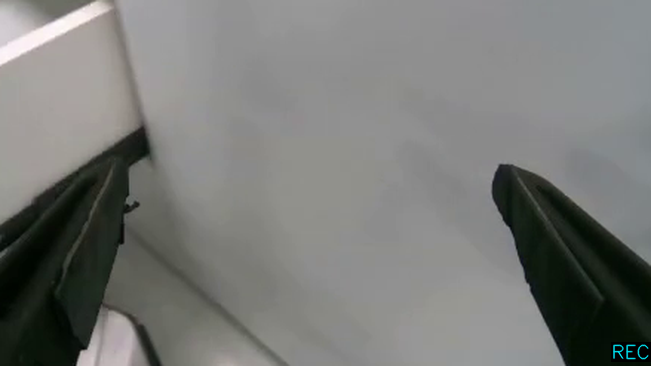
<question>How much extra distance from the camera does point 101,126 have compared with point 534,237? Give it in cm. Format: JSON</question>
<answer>{"estimate_cm": 30.8}</answer>
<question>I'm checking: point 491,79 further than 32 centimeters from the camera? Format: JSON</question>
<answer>{"estimate": false}</answer>
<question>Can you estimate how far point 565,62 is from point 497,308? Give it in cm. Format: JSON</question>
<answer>{"estimate_cm": 15.0}</answer>
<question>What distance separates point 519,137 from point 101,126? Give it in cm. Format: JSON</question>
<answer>{"estimate_cm": 35.4}</answer>
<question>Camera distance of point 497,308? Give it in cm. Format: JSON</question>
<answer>{"estimate_cm": 27.5}</answer>
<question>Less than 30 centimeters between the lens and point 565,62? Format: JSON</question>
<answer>{"estimate": true}</answer>
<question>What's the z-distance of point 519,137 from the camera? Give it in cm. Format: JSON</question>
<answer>{"estimate_cm": 20.3}</answer>
